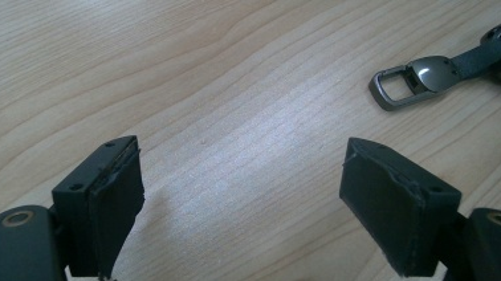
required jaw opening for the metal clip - 0.8 inches
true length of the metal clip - 1.7 inches
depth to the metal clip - 5.6 inches
